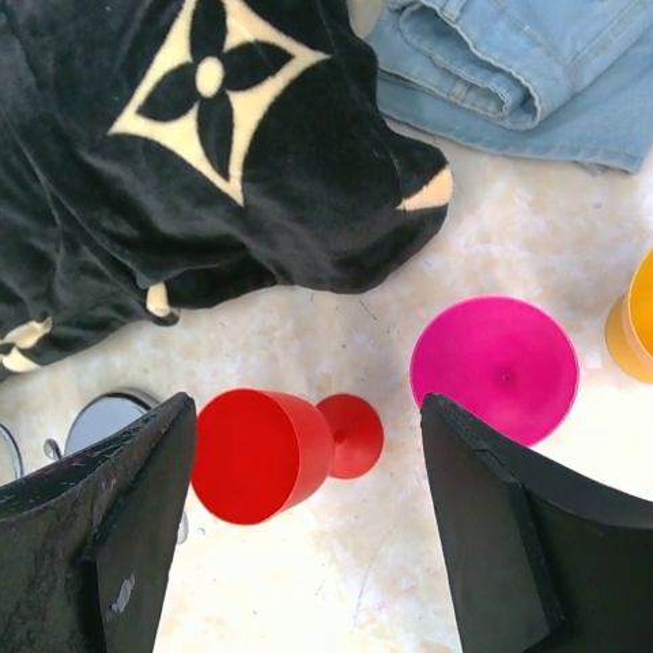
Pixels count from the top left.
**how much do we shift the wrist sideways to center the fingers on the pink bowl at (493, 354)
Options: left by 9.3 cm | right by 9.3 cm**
right by 9.3 cm

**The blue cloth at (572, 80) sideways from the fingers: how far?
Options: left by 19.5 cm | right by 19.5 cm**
right by 19.5 cm

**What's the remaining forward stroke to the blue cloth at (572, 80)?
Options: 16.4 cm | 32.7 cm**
32.7 cm

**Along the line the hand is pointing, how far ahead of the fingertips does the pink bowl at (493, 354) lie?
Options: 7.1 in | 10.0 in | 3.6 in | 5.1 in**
3.6 in

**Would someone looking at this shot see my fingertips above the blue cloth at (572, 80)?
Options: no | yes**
no

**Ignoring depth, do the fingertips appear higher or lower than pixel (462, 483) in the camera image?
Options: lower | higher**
higher

